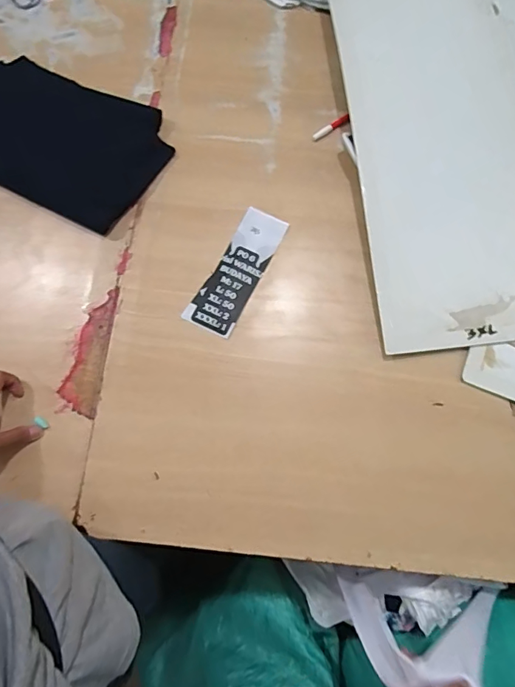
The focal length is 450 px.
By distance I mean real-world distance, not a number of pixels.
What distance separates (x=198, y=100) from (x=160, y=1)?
0.684ft

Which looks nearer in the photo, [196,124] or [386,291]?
[386,291]

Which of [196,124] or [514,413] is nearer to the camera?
[514,413]

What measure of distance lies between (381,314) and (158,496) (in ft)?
1.33

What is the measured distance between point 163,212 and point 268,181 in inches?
6.91

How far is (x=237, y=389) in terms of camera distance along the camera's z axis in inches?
25.61

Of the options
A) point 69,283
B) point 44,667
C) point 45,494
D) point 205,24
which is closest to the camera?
point 44,667

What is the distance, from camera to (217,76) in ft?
2.46

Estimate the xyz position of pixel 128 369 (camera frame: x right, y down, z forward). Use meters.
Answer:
(-0.185, 0.034, 0.656)

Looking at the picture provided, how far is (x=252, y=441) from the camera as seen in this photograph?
2.076 ft

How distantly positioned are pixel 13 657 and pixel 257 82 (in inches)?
31.79

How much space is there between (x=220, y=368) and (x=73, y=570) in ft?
0.97

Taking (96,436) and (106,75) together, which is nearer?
(96,436)

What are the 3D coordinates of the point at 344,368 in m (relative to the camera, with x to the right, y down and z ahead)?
(0.127, 0.033, 0.648)

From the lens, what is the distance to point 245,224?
69.1 cm

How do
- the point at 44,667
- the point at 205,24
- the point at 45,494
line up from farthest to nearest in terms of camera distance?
the point at 205,24 > the point at 45,494 > the point at 44,667

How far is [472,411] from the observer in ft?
2.10

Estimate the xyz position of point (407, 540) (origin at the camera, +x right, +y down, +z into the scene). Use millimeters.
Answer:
(197, 254, 602)

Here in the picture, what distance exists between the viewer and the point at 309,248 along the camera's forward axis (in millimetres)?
684

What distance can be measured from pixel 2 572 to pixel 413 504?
1.562ft

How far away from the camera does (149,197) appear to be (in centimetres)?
70.3

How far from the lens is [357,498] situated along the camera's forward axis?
23.94 inches

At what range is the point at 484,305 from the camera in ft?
2.12
